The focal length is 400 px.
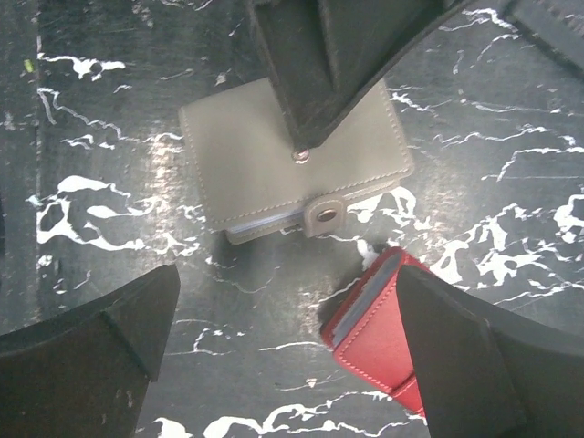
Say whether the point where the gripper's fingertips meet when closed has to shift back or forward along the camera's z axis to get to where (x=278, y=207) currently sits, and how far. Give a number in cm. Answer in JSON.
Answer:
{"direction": "forward", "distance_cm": 3.4}

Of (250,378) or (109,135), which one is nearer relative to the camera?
(109,135)

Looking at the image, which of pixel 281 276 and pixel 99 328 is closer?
pixel 99 328

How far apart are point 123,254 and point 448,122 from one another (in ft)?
0.67

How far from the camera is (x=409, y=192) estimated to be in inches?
9.27

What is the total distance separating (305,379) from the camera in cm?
24.3

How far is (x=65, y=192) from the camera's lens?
219 mm

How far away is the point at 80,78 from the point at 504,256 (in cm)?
26.8

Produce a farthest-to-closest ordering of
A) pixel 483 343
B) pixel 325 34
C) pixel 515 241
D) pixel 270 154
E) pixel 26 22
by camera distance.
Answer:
pixel 515 241 → pixel 26 22 → pixel 270 154 → pixel 325 34 → pixel 483 343

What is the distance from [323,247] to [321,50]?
0.396 ft

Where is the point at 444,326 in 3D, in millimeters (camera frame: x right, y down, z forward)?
(40, 28, 103)

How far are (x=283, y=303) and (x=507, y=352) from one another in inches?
6.74

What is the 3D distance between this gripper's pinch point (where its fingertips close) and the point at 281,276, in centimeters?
8.7

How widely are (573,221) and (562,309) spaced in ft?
0.19

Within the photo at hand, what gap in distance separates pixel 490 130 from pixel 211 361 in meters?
0.22

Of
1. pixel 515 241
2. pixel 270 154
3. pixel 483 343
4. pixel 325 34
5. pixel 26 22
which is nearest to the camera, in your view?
pixel 483 343

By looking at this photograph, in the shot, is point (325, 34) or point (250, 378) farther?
point (250, 378)

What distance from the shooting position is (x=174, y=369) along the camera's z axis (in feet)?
0.77

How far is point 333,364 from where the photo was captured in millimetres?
244

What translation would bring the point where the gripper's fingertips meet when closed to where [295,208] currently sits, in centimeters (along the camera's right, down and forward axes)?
(0.3, -2.5, 3.7)

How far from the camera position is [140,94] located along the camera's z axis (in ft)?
0.71

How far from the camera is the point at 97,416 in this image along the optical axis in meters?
0.09

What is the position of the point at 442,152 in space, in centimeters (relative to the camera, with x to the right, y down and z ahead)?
(8.9, -3.9, 23.4)

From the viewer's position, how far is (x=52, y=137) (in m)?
0.21

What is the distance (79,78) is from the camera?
8.38 inches

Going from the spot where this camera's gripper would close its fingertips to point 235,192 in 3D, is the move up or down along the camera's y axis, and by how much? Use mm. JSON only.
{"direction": "up", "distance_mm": 32}

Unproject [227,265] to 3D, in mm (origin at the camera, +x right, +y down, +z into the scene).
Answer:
(-37, 27, 231)
